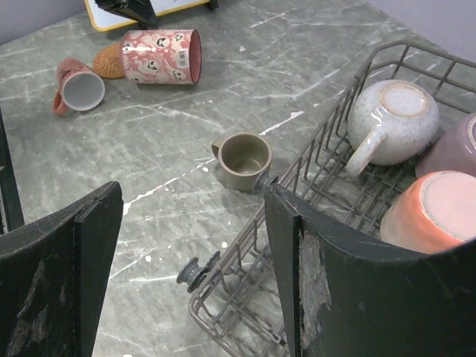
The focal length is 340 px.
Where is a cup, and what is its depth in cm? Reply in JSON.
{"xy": [394, 115], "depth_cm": 37.5}
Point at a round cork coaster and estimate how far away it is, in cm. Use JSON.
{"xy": [107, 65], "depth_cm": 62.4}
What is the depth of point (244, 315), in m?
0.36
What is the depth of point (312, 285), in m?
0.09
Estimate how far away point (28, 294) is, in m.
0.07
